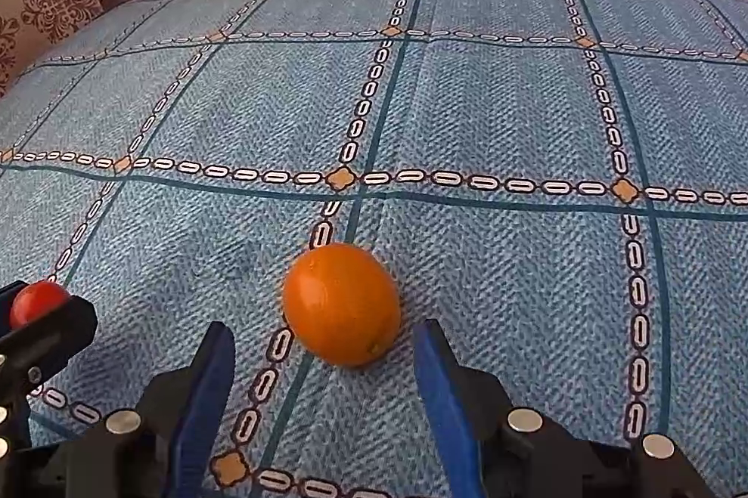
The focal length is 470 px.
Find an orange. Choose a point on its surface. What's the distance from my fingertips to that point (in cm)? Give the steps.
Where the fingertips would meet: at (327, 341), depth ≈ 12.9 cm
Orange: at (342, 304), depth ≈ 13.9 cm
Ahead = object depth - fingertip depth = 13.9 - 12.9 = 1.0 cm
Right of the fingertips ≈ 0.4 cm
Down from the fingertips ≈ -0.9 cm
Total distance = √(ahead² + right² + down²) = √(1.0² + 0.4² + (-0.9)²) = 1.4 cm
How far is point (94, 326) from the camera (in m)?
0.145
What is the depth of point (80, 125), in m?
0.282
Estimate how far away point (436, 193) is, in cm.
19.1
